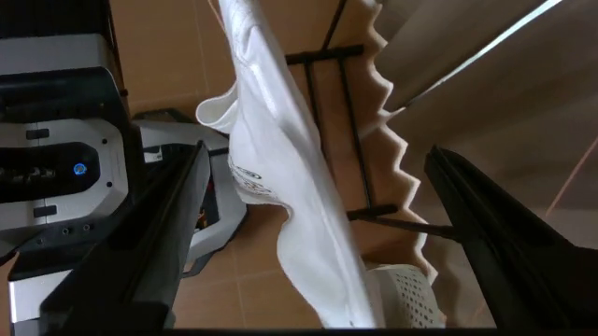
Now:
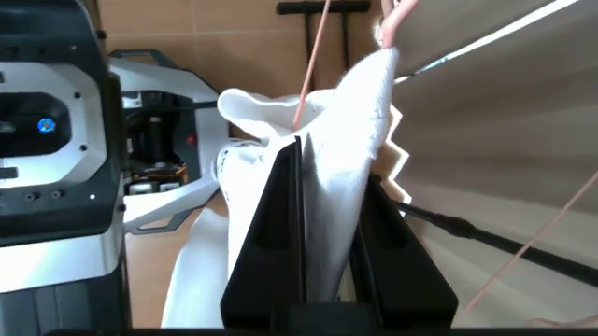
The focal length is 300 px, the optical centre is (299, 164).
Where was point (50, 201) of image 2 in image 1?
[82, 233]
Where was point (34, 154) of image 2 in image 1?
[69, 193]
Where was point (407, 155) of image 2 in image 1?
[419, 181]
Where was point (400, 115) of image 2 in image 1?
[405, 143]
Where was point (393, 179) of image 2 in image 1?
[408, 207]
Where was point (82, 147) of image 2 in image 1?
[108, 184]
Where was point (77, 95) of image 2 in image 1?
[104, 141]
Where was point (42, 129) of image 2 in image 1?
[76, 172]
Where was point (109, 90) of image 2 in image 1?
[130, 134]
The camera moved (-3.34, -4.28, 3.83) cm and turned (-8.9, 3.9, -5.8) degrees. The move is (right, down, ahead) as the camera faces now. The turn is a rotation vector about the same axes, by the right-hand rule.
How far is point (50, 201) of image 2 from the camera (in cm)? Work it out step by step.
Same point in image 1: (82, 233)
Lens distortion: small
Corrected for the turn = (82, 233) rotated by (8.9, -3.9, 5.8) degrees = (50, 164)
Disparity in y = 164 - 201 = -37 px
Pixels from centre = 164 - 164 = 0 px
Depth = (focal length · move down - pixels from centre · move ahead) / disparity = (300 · (-4.28) - 0 · 3.83) / (-37) = (-1284 - 0) / (-37) = -1284 / (-37) = 34.7 cm
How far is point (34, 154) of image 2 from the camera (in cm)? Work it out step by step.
Same point in image 1: (69, 193)
Lens distortion: too large to triangulate
Depth by eye ≈ 33.9 cm
